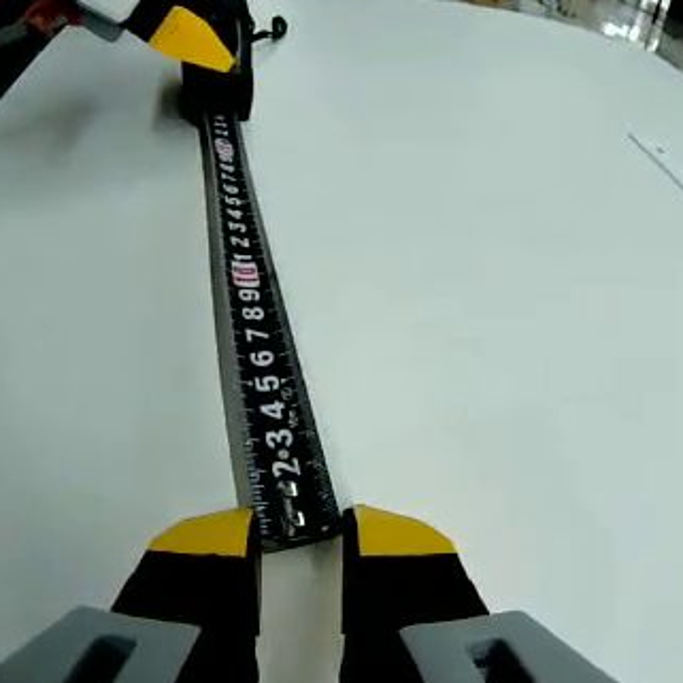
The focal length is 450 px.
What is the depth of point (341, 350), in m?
0.168
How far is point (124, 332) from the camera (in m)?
0.168
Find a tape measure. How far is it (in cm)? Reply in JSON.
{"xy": [267, 403], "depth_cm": 13.9}
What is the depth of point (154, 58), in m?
0.365
